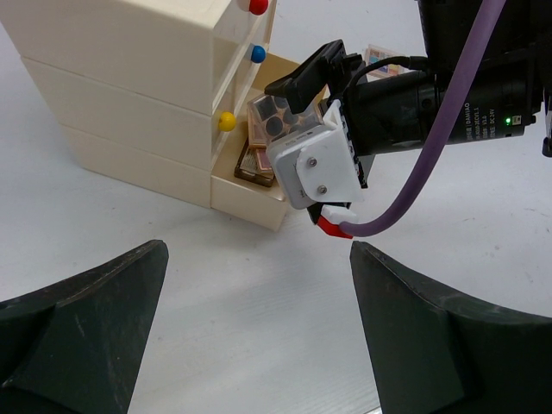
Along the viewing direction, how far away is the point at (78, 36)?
24.4 centimetres or so.

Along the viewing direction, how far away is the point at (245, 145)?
45.1 centimetres or so.

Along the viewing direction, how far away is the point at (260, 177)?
43.5 centimetres or so.

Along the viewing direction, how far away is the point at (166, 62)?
24.2 centimetres or so.

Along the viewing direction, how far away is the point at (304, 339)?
36.1 centimetres or so.

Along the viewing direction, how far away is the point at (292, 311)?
37.3 centimetres or so.

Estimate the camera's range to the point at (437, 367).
It's about 7.2 centimetres away.

